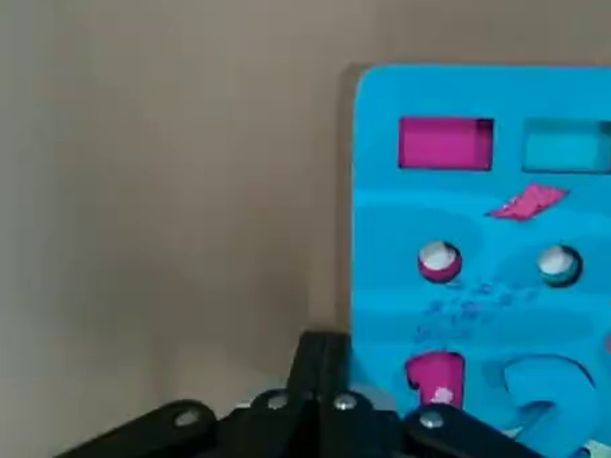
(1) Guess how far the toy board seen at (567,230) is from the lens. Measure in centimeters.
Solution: ~13.6 centimeters
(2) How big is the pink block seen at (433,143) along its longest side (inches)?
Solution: ~0.9 inches
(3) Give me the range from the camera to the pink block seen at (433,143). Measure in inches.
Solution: ~5.4 inches
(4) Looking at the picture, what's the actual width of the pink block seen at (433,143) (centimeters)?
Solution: ~1.3 centimeters
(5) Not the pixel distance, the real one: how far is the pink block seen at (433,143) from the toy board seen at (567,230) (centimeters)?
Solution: ~4.2 centimeters
